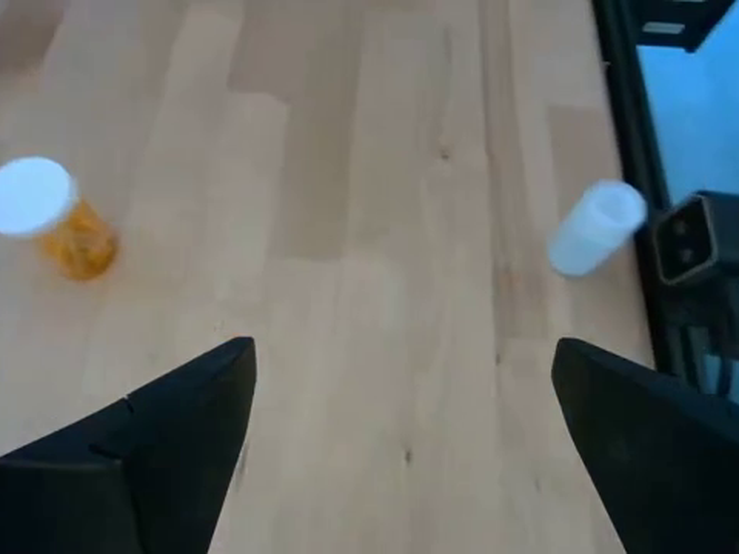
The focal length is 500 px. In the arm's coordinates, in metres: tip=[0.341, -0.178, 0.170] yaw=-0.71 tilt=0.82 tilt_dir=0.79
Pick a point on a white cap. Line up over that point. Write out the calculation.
White cap: at (48, 220)
Going straight down, the gripper lands at: (354, 466)
Error right in the image ≈ -0.156 m
Error up in the image ≈ 0.107 m
Image right, in the arm's axes = (cos(yaw), sin(yaw)) = (cos(-0.71), sin(-0.71)) = (0.758, -0.652)
Image up, in the arm's axes = (-sin(yaw), cos(yaw)) = (0.652, 0.758)
Move = error right · image right + error up · image up = -0.156 · (0.758, -0.652) + 0.107 · (0.652, 0.758) = (-0.048, 0.183) m
New position = tip + move = (0.341, -0.178) + (-0.048, 0.183) = (0.293, 0.005) m
Length of the move = √((-0.048)² + 0.183²) = 0.189 m
Lined up already (within 0.02 m)? 0.189 ≥ 0.02, so no
